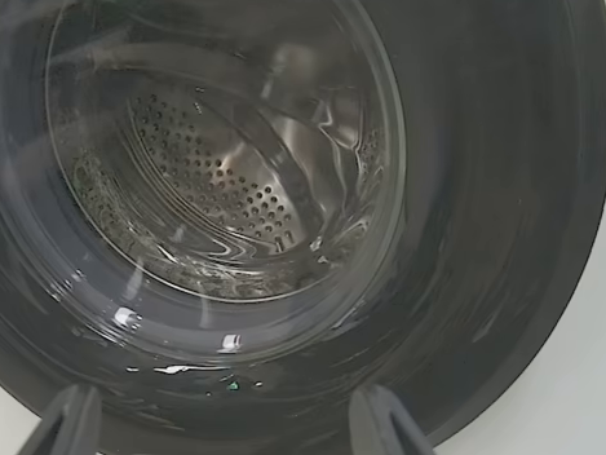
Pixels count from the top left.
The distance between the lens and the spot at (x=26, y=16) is 382 millimeters.
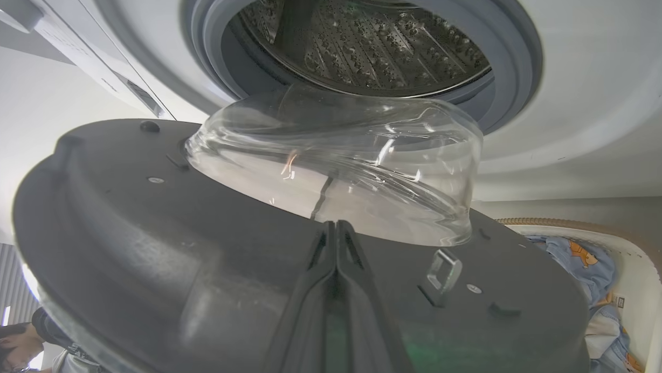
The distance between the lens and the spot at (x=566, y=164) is 299 millimeters.
